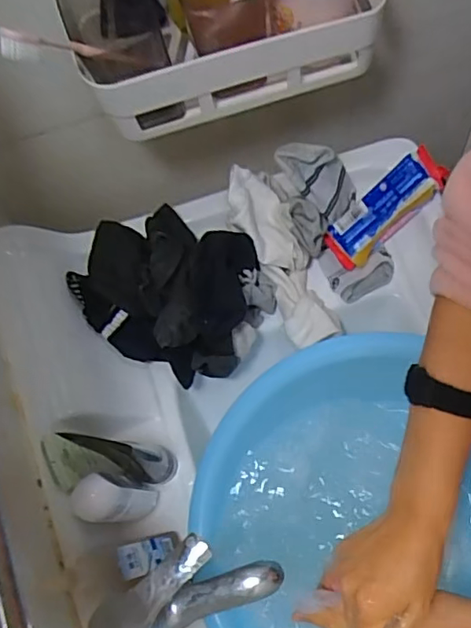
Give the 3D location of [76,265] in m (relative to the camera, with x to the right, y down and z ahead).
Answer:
(-0.158, -0.042, 0.628)

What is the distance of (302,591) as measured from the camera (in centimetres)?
49.6

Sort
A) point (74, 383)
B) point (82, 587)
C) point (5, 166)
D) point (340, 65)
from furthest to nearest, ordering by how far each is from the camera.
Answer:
point (5, 166)
point (74, 383)
point (340, 65)
point (82, 587)

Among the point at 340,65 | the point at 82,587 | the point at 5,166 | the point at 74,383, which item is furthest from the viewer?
the point at 5,166

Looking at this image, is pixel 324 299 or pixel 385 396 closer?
pixel 385 396

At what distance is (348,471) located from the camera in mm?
542

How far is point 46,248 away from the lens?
62.0 centimetres

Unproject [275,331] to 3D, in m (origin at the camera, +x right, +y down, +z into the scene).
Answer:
(0.050, 0.024, 0.617)

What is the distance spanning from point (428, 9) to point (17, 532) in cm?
67.6

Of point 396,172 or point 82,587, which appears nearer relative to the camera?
point 82,587

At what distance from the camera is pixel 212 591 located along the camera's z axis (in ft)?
1.336

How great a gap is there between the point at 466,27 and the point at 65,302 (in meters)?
0.559

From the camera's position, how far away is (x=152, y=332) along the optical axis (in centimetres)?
55.8

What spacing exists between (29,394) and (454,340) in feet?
1.339

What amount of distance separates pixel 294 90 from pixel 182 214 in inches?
7.36

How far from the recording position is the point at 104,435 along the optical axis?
557 millimetres

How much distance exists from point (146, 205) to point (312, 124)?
24.0cm

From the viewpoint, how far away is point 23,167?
677 mm

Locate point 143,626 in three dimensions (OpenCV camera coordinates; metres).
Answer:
(-0.067, 0.227, 0.371)

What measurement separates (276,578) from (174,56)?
0.490 metres

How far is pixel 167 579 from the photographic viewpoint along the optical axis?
1.220ft

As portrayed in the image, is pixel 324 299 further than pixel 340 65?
Yes

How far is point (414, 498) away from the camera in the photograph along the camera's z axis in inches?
14.05
